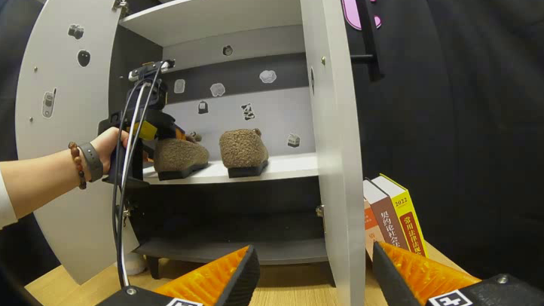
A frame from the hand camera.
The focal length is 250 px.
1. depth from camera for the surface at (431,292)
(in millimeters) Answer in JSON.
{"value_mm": 73}
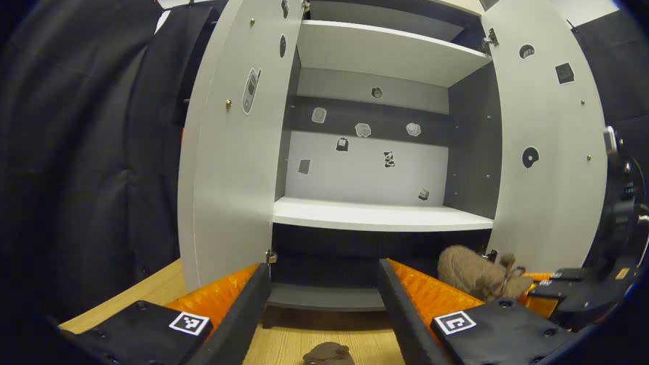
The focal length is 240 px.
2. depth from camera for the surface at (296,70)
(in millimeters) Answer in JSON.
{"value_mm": 634}
